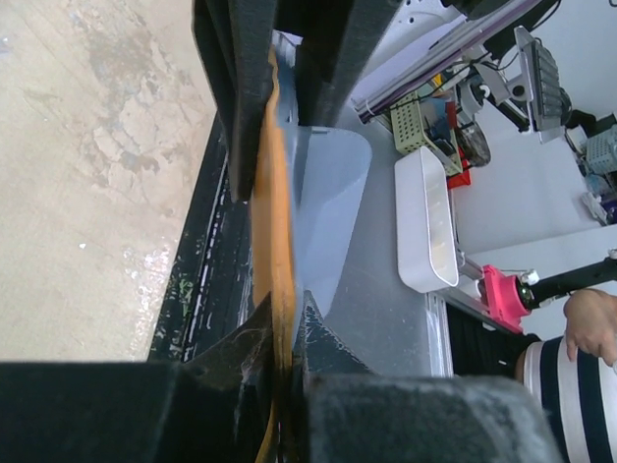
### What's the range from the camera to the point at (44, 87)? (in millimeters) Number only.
422

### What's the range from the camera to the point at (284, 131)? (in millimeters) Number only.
118

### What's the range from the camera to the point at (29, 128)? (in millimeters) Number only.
396

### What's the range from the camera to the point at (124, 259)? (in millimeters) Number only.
418

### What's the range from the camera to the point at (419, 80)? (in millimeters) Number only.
844

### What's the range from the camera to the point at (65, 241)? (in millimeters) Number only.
383

